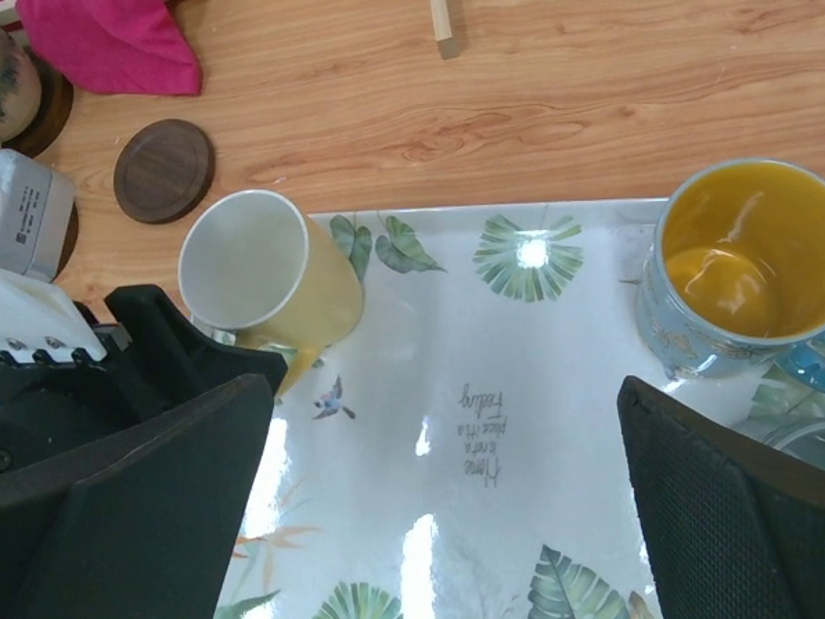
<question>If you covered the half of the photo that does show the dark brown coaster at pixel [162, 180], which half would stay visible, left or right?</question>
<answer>right</answer>
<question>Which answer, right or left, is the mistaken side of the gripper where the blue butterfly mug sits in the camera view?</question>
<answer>left</answer>
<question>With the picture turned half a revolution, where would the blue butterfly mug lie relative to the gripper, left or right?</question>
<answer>left</answer>
